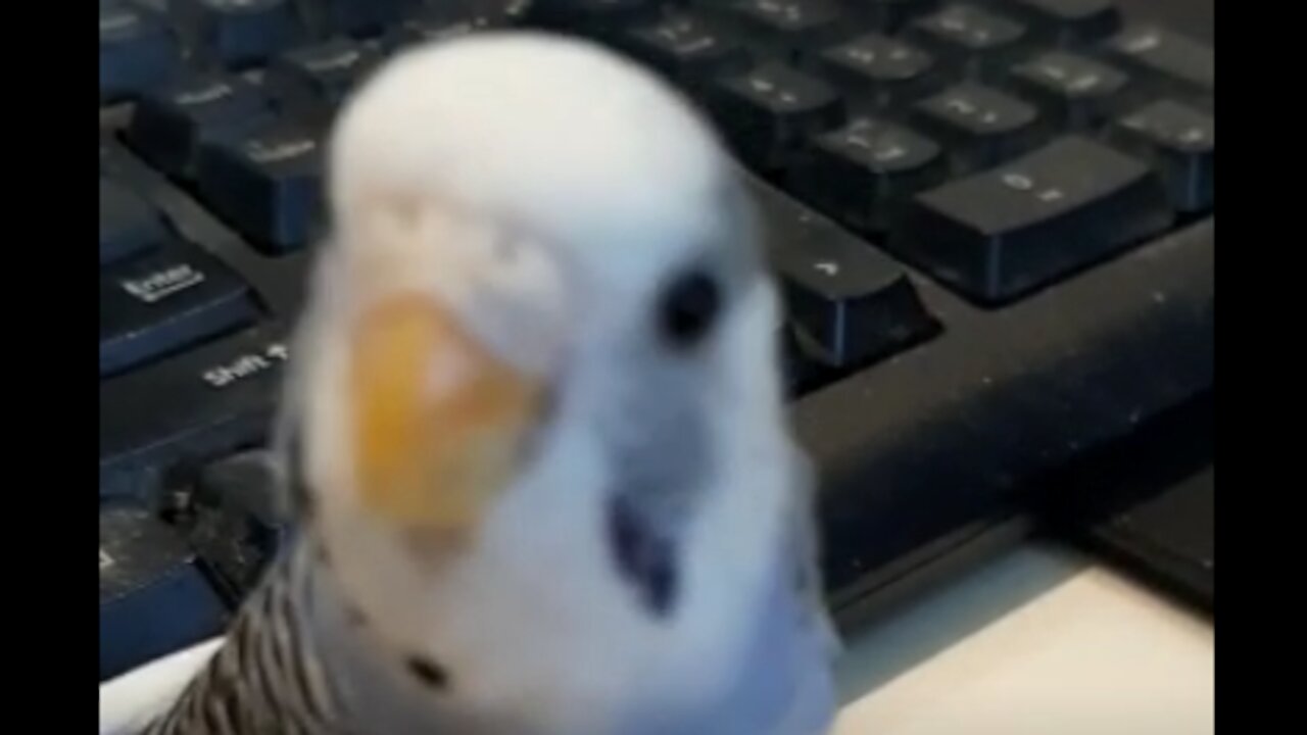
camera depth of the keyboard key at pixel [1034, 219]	41.7 centimeters
